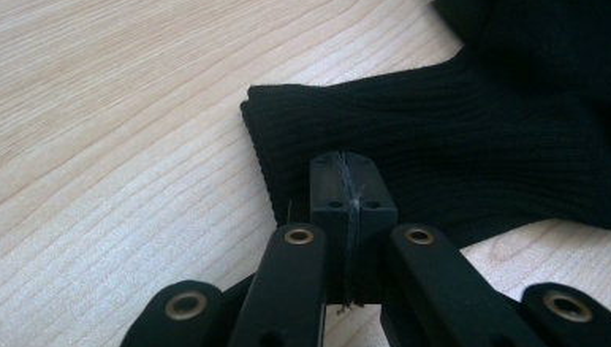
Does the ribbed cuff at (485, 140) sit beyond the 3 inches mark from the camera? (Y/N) Y.
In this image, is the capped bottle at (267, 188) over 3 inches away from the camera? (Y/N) Not in frame.
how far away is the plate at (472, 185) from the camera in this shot Can't see any plate.
